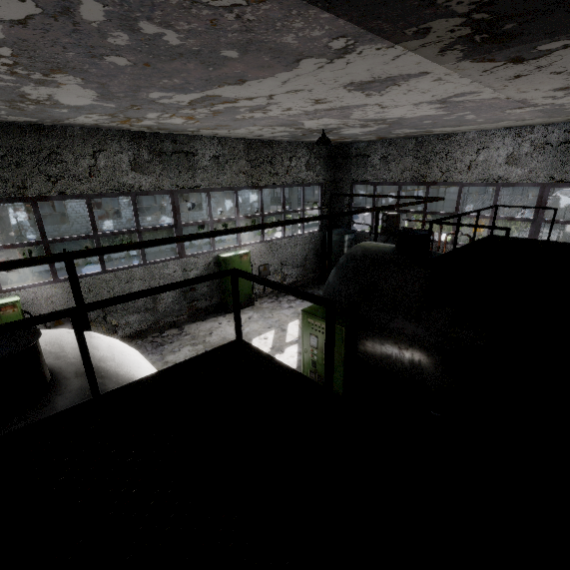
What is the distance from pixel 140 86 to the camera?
5.23 meters

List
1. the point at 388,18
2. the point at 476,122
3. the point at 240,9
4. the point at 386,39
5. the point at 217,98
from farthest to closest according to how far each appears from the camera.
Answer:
the point at 476,122, the point at 217,98, the point at 386,39, the point at 388,18, the point at 240,9

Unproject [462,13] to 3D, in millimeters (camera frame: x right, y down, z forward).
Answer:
(1654, -2526, 3025)

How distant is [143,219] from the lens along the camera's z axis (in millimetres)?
33491

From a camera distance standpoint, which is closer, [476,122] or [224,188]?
[476,122]

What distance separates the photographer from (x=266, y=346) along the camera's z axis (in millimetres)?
10901

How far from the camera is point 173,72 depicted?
4.56 metres

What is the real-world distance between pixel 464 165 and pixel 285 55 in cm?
1112

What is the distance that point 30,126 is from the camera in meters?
8.48

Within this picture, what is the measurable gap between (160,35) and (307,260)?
45.7ft

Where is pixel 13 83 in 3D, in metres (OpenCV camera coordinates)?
(-4.11, -3.05, 4.93)

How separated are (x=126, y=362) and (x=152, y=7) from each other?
3.66m

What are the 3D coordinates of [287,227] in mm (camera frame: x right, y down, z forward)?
(341, -6557, 36382)

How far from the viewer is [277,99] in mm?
6311

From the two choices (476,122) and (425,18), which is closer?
(425,18)

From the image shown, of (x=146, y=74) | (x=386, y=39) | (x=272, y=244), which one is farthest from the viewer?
(x=272, y=244)

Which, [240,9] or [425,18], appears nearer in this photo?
[240,9]

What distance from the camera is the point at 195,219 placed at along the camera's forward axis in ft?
123

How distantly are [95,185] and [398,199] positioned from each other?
12.1 metres

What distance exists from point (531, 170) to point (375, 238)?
244 inches

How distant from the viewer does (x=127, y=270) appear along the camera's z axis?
10.9m

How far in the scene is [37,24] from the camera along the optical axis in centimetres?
309

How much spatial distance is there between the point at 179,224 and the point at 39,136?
449cm
